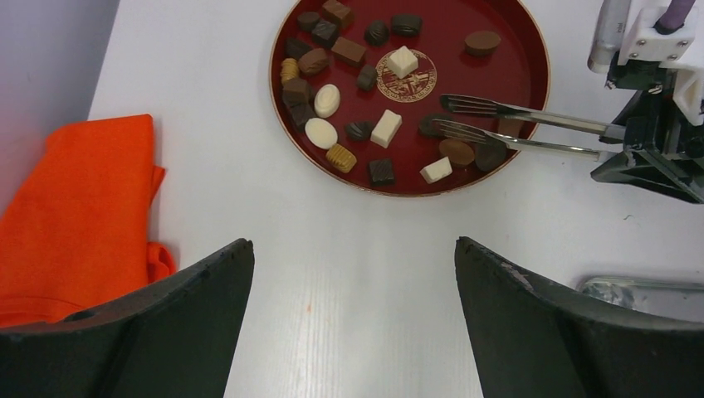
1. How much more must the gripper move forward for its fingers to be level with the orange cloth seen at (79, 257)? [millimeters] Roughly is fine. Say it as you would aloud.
one hundred one millimetres
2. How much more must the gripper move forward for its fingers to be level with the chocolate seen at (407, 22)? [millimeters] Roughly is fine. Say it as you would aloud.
three hundred thirty-seven millimetres
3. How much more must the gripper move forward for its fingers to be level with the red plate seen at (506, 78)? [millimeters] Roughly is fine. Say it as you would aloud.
two hundred eighty millimetres
